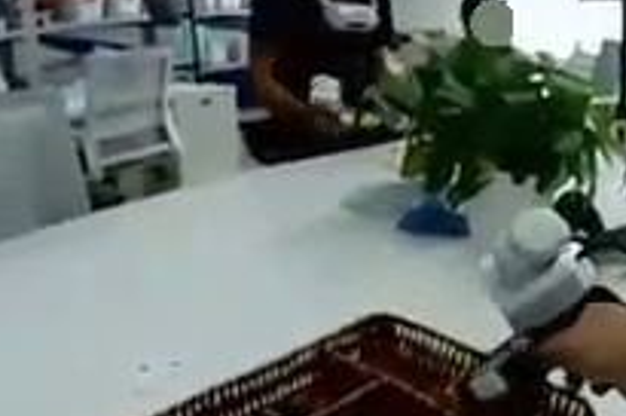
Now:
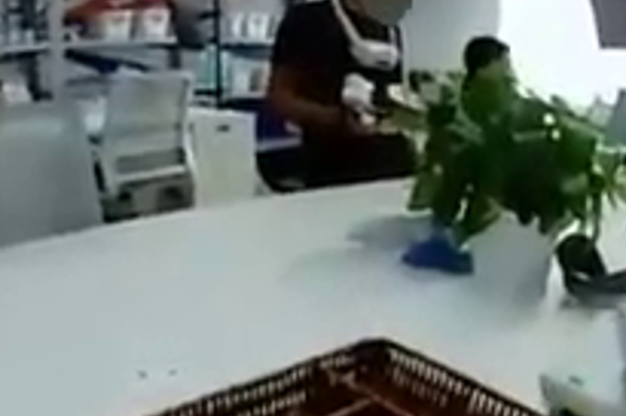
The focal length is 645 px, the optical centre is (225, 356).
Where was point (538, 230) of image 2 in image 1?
[535, 190]
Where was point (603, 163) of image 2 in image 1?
[595, 119]
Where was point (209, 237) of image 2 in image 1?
[200, 216]
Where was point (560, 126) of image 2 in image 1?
[549, 84]
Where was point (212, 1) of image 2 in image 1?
out of view
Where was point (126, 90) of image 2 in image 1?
[104, 70]
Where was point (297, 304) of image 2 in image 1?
[295, 282]
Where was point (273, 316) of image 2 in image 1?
[272, 296]
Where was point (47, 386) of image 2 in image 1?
[48, 388]
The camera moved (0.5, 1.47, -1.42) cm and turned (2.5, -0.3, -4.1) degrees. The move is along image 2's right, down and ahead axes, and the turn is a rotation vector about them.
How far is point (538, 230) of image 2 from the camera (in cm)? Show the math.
In image 1: (535, 190)
Lens distortion: too large to triangulate
Depth by eye ≈ 86.2 cm
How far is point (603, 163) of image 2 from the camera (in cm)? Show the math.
In image 1: (595, 119)
Lens distortion: too large to triangulate
Depth by eye ≈ 76.6 cm
